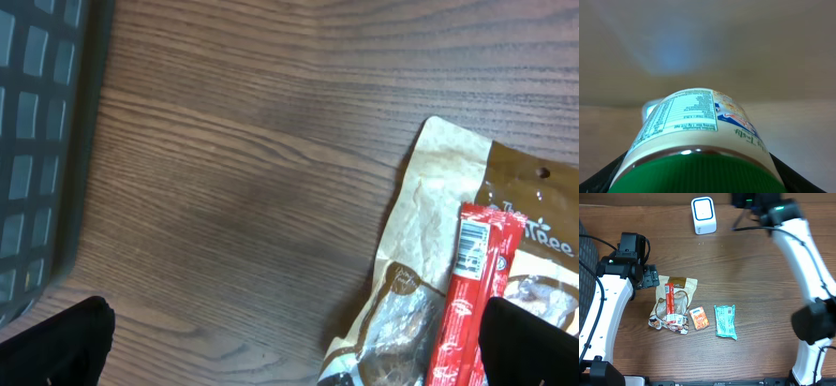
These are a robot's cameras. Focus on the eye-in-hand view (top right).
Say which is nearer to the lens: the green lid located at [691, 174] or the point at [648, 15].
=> The green lid located at [691, 174], I think.
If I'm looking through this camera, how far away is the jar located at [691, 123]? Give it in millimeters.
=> 72mm.
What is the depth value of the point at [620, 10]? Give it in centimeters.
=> I'd estimate 22.6cm.
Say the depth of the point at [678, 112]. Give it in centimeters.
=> Looks like 8.1cm.
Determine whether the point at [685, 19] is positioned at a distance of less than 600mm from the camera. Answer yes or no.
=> yes
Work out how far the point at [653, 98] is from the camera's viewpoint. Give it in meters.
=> Somewhere near 0.459m.
